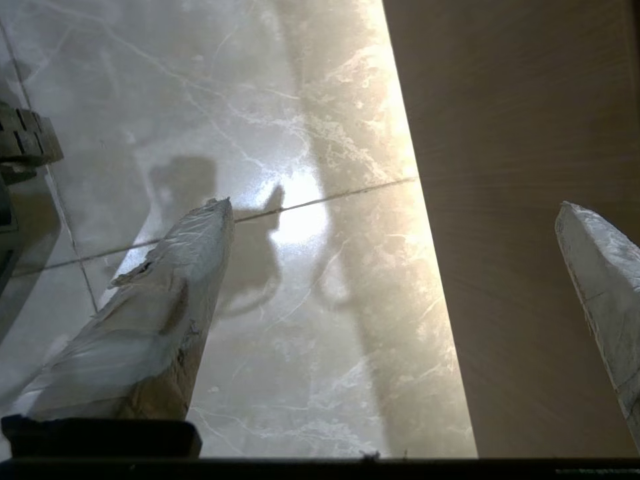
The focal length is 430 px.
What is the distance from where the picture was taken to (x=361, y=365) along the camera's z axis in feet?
2.153

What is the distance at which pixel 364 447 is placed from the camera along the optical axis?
66.8 cm

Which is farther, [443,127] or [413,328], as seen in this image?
[413,328]

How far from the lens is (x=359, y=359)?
0.655 m

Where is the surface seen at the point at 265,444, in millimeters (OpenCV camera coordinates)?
(-79, 301, 642)

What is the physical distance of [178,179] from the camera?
1.957 ft

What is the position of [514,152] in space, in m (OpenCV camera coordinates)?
(0.125, -0.057, 0.268)

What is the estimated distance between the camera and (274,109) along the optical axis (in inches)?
23.94

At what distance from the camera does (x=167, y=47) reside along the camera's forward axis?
1.904 ft

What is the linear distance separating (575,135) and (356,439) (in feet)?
1.922

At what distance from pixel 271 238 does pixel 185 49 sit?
27.3cm

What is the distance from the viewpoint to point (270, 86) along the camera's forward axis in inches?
23.82

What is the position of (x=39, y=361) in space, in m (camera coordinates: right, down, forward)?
(-0.360, 0.156, 0.589)

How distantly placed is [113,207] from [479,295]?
471mm

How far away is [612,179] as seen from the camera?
0.641 ft

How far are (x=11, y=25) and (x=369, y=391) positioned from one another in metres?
0.672

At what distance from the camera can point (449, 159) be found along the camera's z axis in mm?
361

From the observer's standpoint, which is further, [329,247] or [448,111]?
[329,247]

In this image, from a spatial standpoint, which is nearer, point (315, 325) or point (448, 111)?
point (448, 111)

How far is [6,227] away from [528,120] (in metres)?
0.418

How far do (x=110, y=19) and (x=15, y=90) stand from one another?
14.3cm
